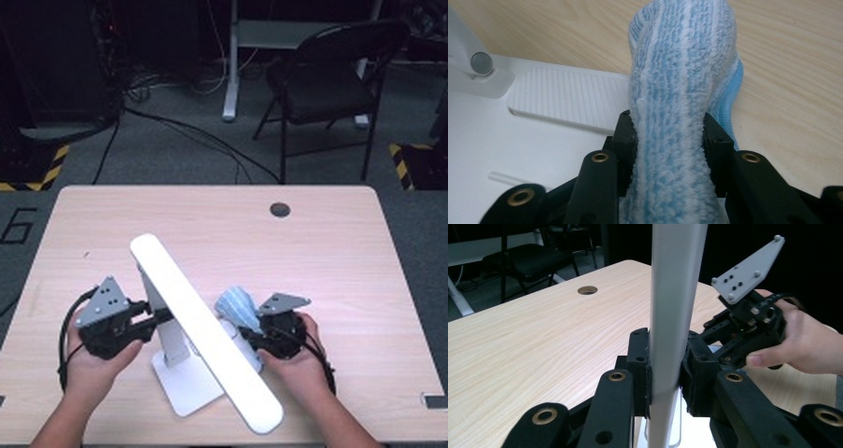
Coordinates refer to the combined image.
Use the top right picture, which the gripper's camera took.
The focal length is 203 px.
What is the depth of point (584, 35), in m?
0.20
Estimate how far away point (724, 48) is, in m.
0.09
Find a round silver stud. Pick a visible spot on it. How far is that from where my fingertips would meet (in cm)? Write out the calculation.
Where the fingertips would meet: at (661, 123), depth: about 11.2 cm
Round silver stud: at (481, 62), depth: about 12.3 cm
Ahead = object depth - fingertip depth = 12.3 - 11.2 = 1.1 cm
Right of the fingertips: about -10.9 cm
Down from the fingertips: about -3.7 cm
Distance = sqrt(ahead^2 + right^2 + down^2) = sqrt(1.1^2 + (-10.9)^2 + (-3.7)^2) = 11.6 cm
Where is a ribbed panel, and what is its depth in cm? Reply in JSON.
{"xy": [565, 100], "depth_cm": 13.9}
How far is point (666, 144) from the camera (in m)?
0.07
